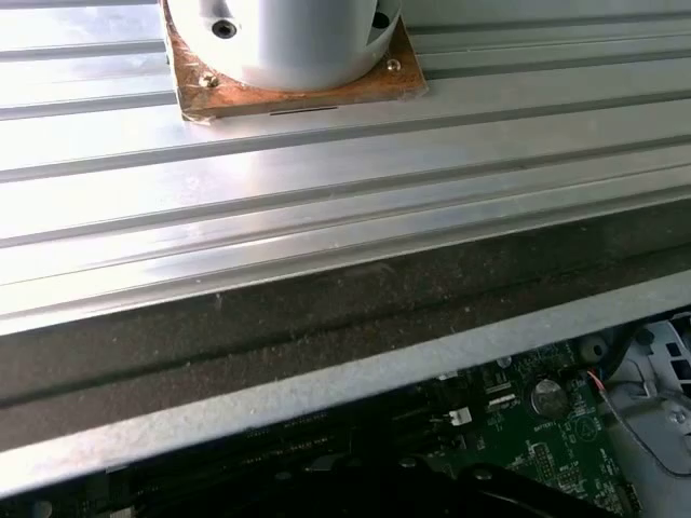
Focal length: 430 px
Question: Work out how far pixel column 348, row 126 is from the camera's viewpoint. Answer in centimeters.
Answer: 27.5 cm.

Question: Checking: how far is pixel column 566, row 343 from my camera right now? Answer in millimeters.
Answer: 232 mm.

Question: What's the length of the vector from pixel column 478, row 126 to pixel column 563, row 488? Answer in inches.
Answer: 8.8 in.

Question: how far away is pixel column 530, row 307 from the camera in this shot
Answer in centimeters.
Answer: 6.7 cm.

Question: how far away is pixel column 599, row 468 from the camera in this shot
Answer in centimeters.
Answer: 21.4 cm.

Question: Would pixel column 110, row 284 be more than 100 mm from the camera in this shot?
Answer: Yes.

